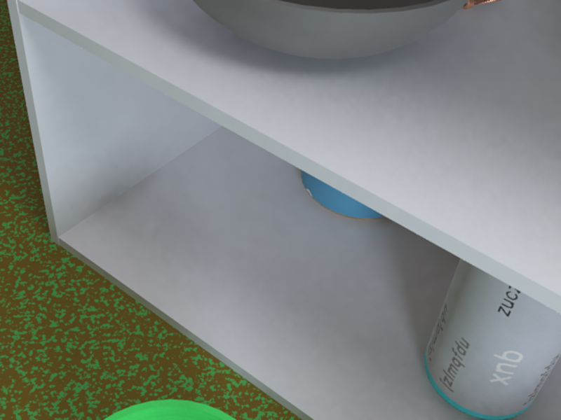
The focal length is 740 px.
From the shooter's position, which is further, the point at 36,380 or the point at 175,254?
the point at 175,254

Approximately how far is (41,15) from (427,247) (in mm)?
289

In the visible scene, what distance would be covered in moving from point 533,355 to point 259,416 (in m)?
0.150

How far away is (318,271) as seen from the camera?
483 mm

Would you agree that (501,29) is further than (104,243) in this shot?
No

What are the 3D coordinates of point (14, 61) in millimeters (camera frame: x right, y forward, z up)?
(-230, 639, 129)

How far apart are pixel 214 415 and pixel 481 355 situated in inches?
6.06

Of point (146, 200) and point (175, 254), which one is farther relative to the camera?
point (146, 200)

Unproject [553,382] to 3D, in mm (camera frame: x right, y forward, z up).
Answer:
(161, 436, -102)

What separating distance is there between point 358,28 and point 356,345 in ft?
0.697

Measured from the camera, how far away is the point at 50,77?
1.348 ft

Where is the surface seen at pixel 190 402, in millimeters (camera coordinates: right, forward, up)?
(-36, 296, -78)

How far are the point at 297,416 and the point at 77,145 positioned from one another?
0.211 meters

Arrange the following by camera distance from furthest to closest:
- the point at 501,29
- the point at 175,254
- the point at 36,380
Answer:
the point at 175,254, the point at 36,380, the point at 501,29

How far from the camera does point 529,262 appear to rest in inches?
10.46

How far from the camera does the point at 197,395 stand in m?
0.418

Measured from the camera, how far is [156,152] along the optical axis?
53.0cm

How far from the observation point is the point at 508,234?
0.275 meters

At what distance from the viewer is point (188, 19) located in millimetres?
367

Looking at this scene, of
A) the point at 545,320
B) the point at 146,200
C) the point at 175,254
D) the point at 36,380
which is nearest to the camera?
the point at 545,320

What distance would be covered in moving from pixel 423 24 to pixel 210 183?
0.258 meters

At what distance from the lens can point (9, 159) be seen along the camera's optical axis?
21.52 inches

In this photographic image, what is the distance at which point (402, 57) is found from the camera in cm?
35.9
